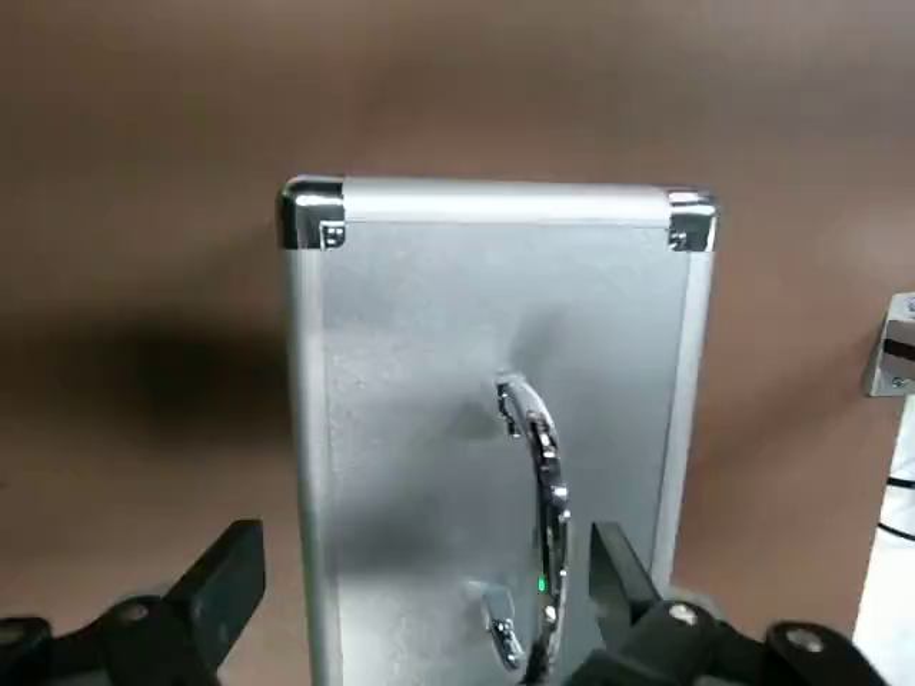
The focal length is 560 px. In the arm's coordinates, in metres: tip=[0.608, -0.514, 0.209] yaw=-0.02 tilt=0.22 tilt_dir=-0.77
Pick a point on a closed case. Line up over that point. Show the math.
Closed case: at (415, 429)
Going straight down, the gripper lands at: (417, 449)
Error right in the picture ~ -0.001 m
Error up in the picture ~ 0.008 m
Picture right, in the arm's axes = (cos(yaw), sin(yaw)) = (cos(-0.02), sin(-0.02)) = (1.000, -0.020)
Picture up, in the arm's axes = (-sin(yaw), cos(yaw)) = (0.020, 1.000)
Move = error right * picture right + error up * picture up = -0.001 * (1.000, -0.020) + 0.008 * (0.020, 1.000) = (-0.001, 0.008) m
New position = tip + move = (0.608, -0.514) + (-0.001, 0.008) = (0.607, -0.506) m
Distance to move = sqrt((-0.001)**2 + 0.008**2) = 0.008 m
Lined up before moving (within 0.02 m)? 0.008 < 0.02, so yes
